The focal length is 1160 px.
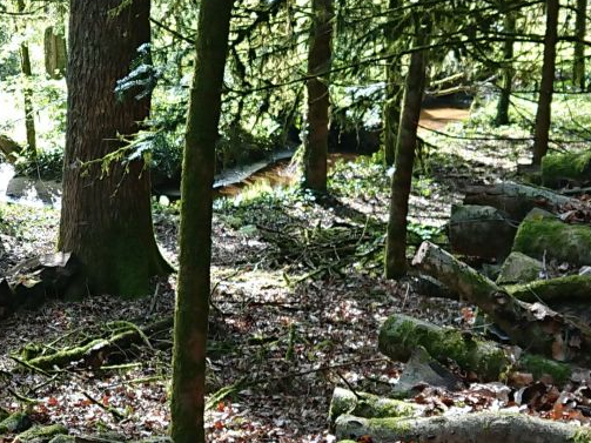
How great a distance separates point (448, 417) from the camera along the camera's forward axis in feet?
19.7

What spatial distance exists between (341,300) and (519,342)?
2.63 metres

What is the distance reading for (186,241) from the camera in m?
4.91

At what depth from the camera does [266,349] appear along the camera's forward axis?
8.24 meters

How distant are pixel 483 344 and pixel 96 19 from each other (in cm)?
447

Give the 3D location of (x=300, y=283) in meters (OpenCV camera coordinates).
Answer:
(0.01, 0.54, 10.42)

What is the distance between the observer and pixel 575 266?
7956 millimetres

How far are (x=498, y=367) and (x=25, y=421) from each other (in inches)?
105

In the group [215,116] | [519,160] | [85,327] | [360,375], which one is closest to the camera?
[215,116]

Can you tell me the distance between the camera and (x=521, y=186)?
9294mm

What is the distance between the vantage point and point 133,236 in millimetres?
10393

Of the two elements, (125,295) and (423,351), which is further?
(125,295)

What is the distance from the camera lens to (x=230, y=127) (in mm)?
7609

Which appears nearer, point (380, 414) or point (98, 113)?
point (380, 414)

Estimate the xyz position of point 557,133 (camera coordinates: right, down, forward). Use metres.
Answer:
(4.48, -1.57, 22.34)

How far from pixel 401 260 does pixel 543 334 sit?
328 centimetres

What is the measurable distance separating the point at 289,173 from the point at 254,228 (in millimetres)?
6938

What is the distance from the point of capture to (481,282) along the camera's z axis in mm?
7523

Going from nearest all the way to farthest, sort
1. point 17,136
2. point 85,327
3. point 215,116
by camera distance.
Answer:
1. point 215,116
2. point 85,327
3. point 17,136

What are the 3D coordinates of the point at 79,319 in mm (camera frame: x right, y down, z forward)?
(-1745, 800, 9340)

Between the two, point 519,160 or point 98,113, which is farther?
point 519,160

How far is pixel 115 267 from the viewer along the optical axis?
1033 cm

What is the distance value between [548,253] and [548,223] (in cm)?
27
